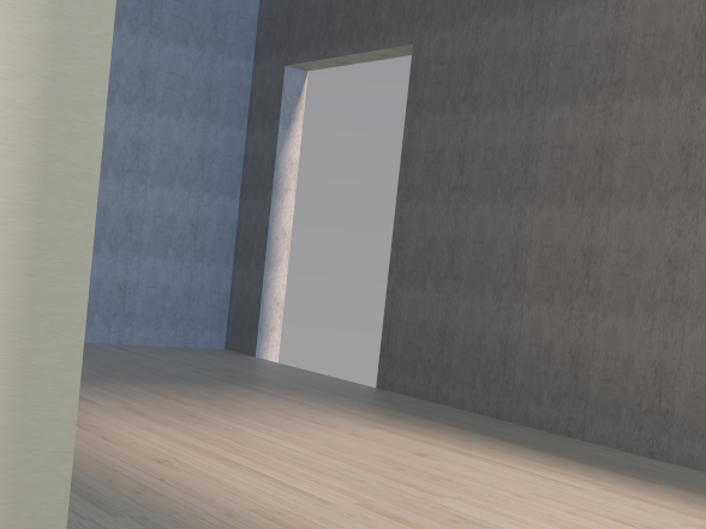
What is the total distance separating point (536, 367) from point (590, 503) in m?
1.79

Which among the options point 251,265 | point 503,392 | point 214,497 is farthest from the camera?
point 251,265

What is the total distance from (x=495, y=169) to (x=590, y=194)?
2.31 ft

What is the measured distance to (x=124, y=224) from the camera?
7400 mm

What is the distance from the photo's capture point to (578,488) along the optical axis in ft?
12.4

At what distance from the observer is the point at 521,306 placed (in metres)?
5.44

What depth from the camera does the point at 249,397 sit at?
5.33m

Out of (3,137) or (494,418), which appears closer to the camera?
(3,137)

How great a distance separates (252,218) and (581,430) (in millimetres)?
3440

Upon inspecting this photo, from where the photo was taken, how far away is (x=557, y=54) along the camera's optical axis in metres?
5.40

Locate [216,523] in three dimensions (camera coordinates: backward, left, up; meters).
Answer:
(-2.78, 0.36, -0.68)

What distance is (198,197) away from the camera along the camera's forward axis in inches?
304

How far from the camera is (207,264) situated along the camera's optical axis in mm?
7783

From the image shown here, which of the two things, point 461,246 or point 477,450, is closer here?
point 477,450

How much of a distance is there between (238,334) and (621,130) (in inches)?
143

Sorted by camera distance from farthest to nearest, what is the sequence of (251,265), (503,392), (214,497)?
(251,265), (503,392), (214,497)

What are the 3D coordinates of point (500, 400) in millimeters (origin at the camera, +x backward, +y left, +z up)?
(-5500, -766, -707)

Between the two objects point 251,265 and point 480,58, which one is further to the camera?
point 251,265

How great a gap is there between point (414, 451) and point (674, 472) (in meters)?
1.11

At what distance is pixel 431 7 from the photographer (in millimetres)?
6258

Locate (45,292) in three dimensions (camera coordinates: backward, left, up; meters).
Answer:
(-1.72, 0.49, -0.05)

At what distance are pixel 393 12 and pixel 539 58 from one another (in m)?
1.36

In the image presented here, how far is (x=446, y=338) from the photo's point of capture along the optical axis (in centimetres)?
589
